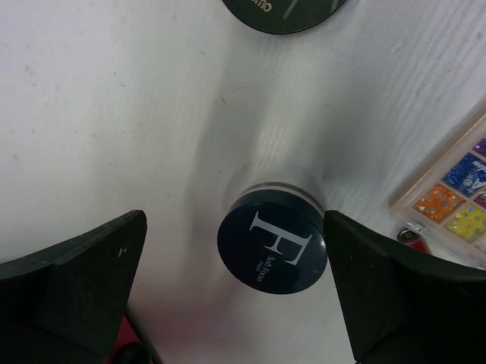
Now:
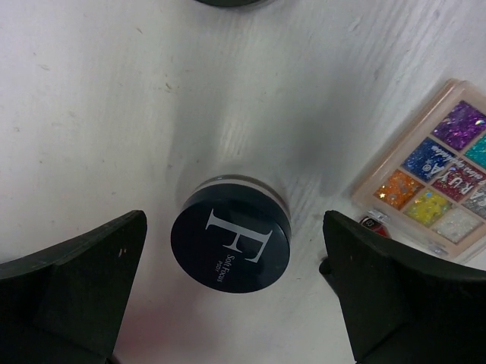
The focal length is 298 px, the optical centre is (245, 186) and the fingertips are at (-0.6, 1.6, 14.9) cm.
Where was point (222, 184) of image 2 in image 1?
[266, 190]
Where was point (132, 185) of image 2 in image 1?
[185, 188]
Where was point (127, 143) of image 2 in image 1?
[183, 150]
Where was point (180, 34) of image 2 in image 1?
[237, 56]
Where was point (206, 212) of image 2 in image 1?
[250, 214]
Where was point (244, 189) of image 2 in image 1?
[287, 196]
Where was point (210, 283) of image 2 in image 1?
[250, 282]
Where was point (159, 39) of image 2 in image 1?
[219, 60]
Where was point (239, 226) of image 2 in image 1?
[281, 229]
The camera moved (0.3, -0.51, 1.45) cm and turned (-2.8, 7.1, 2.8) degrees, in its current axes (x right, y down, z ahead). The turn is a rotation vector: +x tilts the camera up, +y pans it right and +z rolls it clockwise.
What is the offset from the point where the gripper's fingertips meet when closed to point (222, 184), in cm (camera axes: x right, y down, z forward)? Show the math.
In image 1: (266, 190)
Lens distortion: small
Corrected for the turn = (266, 190) rotated by (2.8, -7.1, -2.8) degrees = (229, 175)
Disparity in y = 175 - 184 = -9 px, too small to triangulate
Depth ≈ 15.0 cm
Right of the camera = (x - centre x) * depth / focal length = (222 - 245) * 15.0 / 298 = -1.2 cm
Down from the camera = (y - centre y) * depth / focal length = (184 - 186) * 15.0 / 298 = -0.1 cm
Offset = (right, down, depth) - fingertips = (-1.2, -0.1, 15.0) - (-0.6, 1.6, 14.9) = (-0.6, -1.7, 0.1) cm
Is that point where the fingertips would close? maybe
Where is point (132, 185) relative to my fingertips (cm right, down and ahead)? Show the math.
In image 1: (185, 188)
Lens distortion: small
Corrected for the turn = (185, 188) rotated by (2.8, -7.1, -2.8) degrees = (145, 177)
Disparity in x = 145 - 132 = 13 px
Pixels from centre = 145 - 245 = -100 px
Depth = (focal length * move right - pixels from centre * move ahead) / disparity = (298 * 0.3 - (-100) * 1.45) / 13 = (89.4 - (-145)) / 13 = 234.4 / 13 = 18.0 cm
Right of the camera = (x - centre x) * depth / focal length = (132 - 245) * 18.0 / 298 = -6.8 cm
Down from the camera = (y - centre y) * depth / focal length = (185 - 186) * 18.0 / 298 = -0.1 cm
Offset = (right, down, depth) - fingertips = (-6.8, -0.1, 18.0) - (-0.6, 1.6, 14.9) = (-6.2, -1.7, 3.1) cm
Is that point where the fingertips would close? no
